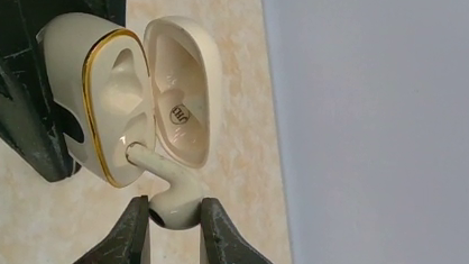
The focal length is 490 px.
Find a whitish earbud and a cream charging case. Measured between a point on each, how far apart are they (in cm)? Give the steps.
Whitish earbud: at (175, 203), depth ≈ 14.0 cm
Cream charging case: at (136, 89), depth ≈ 13.7 cm
Gap in the image plane ≈ 3.4 cm
Depth gap = 14.0 - 13.7 = 0.3 cm
Distance = sqrt(gap in the image plane^2 + depth gap^2) = sqrt(3.4^2 + 0.3^2) = 3.4 cm
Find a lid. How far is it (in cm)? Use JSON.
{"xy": [178, 41], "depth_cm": 13.0}
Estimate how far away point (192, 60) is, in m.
0.133
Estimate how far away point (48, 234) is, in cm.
43.5
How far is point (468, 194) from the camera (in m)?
0.577
